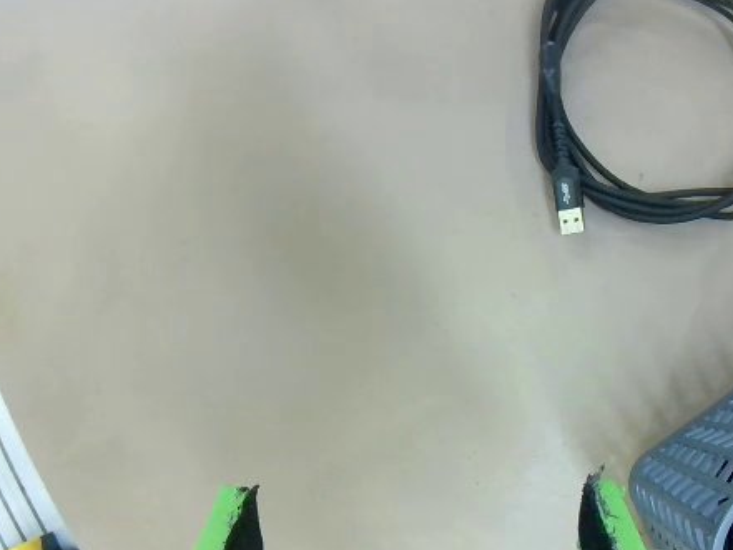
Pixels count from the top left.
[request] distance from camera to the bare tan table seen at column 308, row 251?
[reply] 31.7 cm
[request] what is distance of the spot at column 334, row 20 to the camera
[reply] 33.2 cm
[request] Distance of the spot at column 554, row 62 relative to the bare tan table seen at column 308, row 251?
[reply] 16.6 cm
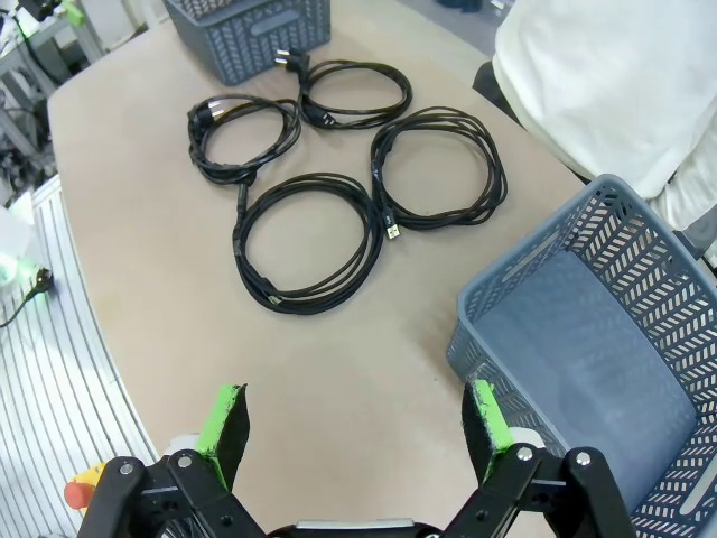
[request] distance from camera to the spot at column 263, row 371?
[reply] 39.0 cm
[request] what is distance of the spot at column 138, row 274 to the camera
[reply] 44.0 cm
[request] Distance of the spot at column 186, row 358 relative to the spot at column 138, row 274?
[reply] 13.0 cm
